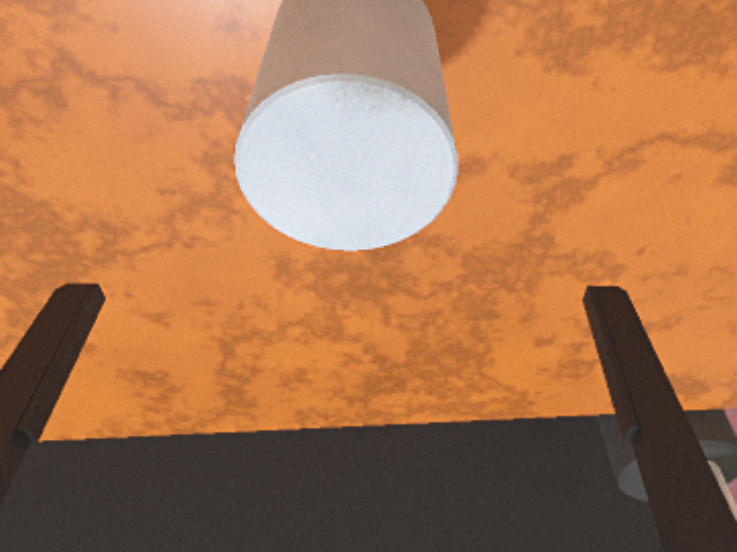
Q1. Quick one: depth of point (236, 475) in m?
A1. 0.648

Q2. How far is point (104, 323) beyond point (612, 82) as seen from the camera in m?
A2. 0.112

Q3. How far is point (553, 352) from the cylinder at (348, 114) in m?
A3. 0.253

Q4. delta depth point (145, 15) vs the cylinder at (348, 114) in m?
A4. 0.061

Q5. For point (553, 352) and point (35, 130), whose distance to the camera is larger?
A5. point (553, 352)

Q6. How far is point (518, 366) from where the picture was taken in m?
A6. 0.361

